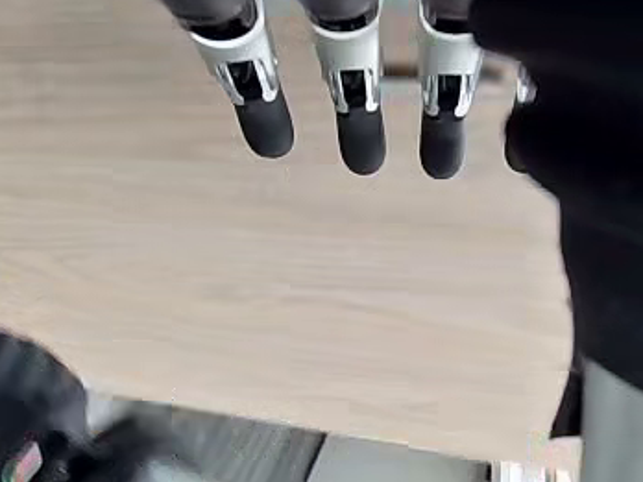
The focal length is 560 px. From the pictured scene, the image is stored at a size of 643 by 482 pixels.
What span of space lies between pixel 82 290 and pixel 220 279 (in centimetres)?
19.3

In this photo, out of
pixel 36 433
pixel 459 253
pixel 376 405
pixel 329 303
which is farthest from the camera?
pixel 376 405

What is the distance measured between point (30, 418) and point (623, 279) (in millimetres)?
218

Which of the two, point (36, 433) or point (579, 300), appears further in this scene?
point (36, 433)

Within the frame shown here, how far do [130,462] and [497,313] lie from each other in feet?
1.221

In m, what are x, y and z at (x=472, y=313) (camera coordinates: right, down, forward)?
(0.139, 0.066, 0.500)

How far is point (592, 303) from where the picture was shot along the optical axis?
0.183 feet

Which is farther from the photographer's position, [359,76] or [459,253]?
[459,253]

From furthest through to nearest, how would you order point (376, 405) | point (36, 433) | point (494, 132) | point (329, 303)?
point (376, 405) > point (329, 303) > point (494, 132) > point (36, 433)

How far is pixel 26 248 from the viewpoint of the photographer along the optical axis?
67.8 cm

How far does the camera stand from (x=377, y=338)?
22.40 inches

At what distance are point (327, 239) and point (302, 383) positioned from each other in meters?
0.228

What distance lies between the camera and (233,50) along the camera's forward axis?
0.169 metres

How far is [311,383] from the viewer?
2.150 feet

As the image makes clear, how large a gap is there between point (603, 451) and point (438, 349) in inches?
19.57

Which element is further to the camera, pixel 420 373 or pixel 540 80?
pixel 420 373

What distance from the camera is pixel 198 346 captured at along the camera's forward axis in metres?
0.687

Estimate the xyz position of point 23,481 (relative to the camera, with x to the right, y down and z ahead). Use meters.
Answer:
(-0.096, 0.079, 0.201)

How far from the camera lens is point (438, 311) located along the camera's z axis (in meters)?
0.516

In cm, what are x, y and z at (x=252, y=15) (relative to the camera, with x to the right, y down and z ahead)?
(-1.8, -6.0, 16.0)

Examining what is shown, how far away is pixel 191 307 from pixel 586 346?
0.612 metres

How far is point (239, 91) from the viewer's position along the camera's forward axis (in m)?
0.189

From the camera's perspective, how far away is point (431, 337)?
53.9 cm
